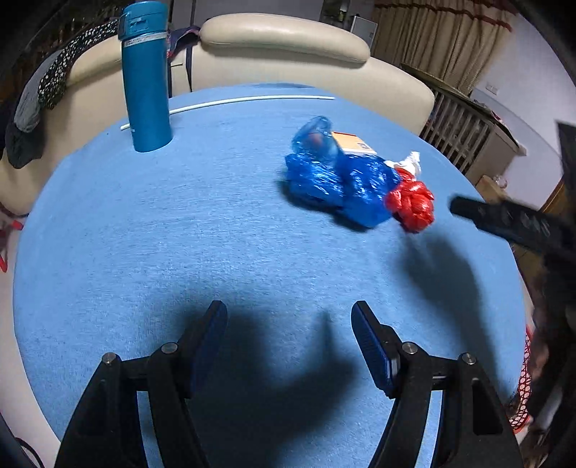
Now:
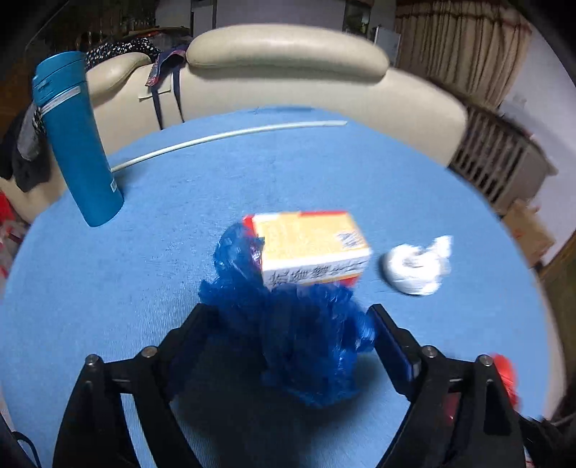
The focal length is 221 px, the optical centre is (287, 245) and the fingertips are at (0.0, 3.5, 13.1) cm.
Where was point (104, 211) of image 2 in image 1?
[159, 139]
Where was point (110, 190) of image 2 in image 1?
[168, 123]
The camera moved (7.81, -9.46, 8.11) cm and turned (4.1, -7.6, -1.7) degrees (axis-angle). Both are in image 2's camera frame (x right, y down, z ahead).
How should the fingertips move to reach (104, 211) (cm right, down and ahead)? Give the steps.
In image 1: (159, 139)
Lens distortion: too large to triangulate
Estimated depth: about 19.7 cm
Right of the camera: about -22.1 cm
Down from the camera: about -4.2 cm
From the fingertips = (right, down, depth) - fingertips = (-22.1, -4.2, 19.7) - (0.0, 3.5, 13.1) = (-22.1, -7.7, 6.6) cm
Would the fingertips close on that exact spot? no
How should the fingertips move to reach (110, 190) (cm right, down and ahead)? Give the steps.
In image 1: (168, 123)
Lens distortion: too large to triangulate
Estimated depth: about 19.8 cm
Right of the camera: about -21.4 cm
Down from the camera: about -6.7 cm
From the fingertips = (right, down, depth) - fingertips = (-21.4, -6.7, 19.8) - (0.0, 3.5, 13.1) = (-21.4, -10.2, 6.7) cm
Would the fingertips close on that exact spot? no
